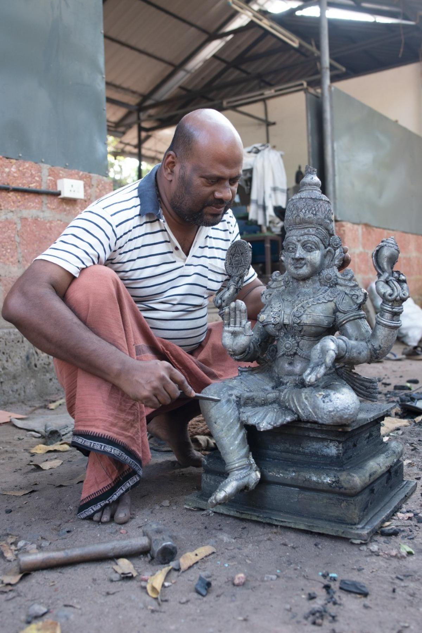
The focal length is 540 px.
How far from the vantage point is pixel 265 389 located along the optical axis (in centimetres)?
219

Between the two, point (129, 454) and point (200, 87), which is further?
point (200, 87)

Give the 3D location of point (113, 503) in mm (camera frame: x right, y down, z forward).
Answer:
(-382, 729, 2129)

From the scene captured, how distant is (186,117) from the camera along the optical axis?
102 inches

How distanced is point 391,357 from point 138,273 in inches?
171

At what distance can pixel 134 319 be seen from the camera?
234cm

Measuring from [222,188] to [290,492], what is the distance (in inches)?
52.9

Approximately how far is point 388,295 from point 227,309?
25.3 inches

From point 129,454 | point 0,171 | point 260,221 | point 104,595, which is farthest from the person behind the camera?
point 260,221

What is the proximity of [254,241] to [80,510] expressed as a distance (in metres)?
6.44

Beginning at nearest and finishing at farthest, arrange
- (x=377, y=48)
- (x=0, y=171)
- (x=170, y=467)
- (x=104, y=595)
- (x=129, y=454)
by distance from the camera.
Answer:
1. (x=104, y=595)
2. (x=129, y=454)
3. (x=170, y=467)
4. (x=0, y=171)
5. (x=377, y=48)

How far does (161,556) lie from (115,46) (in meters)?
8.49

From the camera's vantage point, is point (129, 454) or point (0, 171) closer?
point (129, 454)

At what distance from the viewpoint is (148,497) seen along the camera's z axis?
2326mm

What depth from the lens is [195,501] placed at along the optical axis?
2191mm

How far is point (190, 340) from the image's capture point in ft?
9.23

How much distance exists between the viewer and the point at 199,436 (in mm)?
3146

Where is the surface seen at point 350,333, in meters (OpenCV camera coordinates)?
(0.53, 0.06, 2.06)

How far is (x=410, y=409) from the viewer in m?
3.56

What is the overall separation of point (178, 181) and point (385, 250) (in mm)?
1067

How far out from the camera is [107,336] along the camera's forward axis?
83.6 inches

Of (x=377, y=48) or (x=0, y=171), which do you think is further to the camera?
(x=377, y=48)

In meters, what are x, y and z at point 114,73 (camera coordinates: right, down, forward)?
(-1.63, -4.11, 9.21)
